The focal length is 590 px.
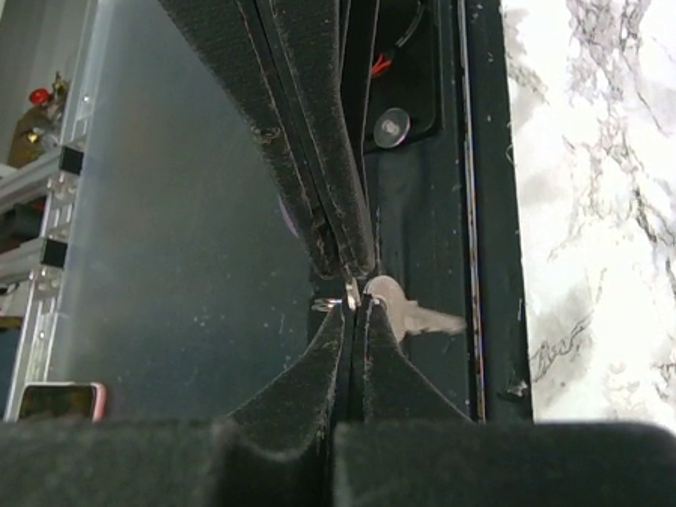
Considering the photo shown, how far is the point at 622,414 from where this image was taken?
274mm

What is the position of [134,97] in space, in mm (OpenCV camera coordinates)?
(-230, -179, 686)

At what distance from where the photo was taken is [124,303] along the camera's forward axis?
1.939 feet

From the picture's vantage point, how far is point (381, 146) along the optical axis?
411 mm

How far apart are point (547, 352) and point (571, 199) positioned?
85 mm

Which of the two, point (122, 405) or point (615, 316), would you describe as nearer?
point (615, 316)

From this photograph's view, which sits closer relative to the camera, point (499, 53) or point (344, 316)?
point (344, 316)

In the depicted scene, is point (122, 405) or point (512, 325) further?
point (122, 405)

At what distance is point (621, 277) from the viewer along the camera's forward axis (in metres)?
0.290

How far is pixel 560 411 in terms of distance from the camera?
11.59 inches

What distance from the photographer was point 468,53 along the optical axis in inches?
15.39

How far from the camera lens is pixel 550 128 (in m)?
0.335

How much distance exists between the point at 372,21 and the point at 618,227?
0.211 meters

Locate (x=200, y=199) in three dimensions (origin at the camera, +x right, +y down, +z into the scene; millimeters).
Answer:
(-123, -49, 547)

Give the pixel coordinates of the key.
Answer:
[419,316]

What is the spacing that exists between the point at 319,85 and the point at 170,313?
18.26 inches

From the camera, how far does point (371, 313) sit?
0.132 meters

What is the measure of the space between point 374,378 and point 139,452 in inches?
2.46
